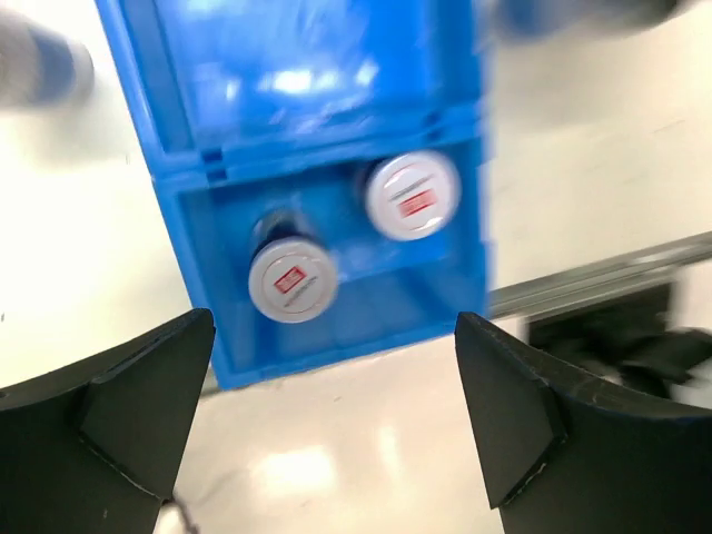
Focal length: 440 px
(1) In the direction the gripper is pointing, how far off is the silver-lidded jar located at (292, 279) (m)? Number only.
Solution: 0.103
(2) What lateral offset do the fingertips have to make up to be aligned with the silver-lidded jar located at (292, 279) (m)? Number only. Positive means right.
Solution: -0.033
